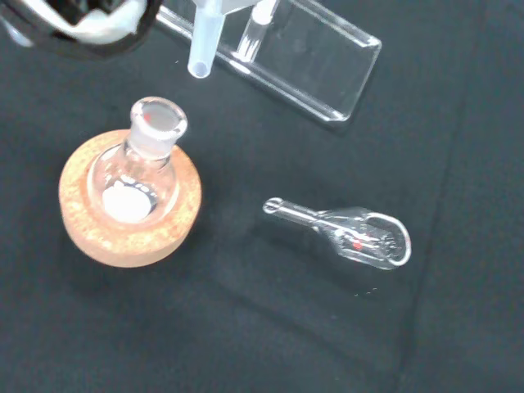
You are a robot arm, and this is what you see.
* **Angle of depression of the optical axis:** 61 degrees
